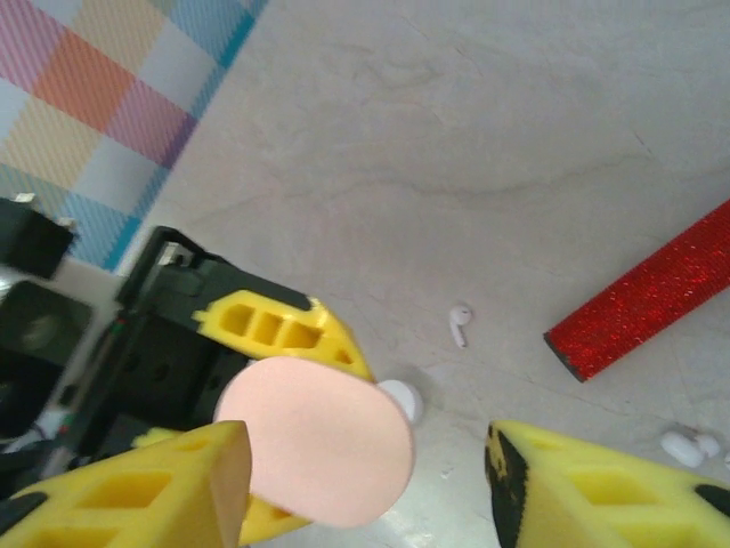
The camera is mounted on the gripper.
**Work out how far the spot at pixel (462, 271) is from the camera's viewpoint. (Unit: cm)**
Approximately 36.6 cm

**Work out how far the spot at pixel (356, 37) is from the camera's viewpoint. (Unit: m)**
Approximately 0.504 m

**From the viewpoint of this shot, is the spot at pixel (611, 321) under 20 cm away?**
No

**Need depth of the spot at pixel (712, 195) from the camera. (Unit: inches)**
Approximately 11.6 in

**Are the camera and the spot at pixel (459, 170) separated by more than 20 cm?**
Yes

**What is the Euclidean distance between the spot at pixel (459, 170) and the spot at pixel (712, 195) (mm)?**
Approximately 181 mm

